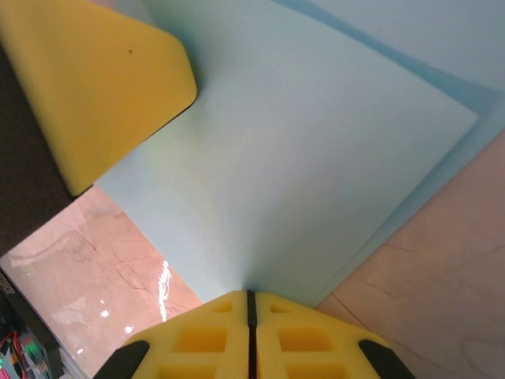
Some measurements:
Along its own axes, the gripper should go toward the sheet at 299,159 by 1.0 centimetres right and 4.8 centimetres up.
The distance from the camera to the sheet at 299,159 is 7.0 centimetres.
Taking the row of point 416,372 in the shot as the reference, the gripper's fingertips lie above it.
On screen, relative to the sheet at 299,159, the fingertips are lower.
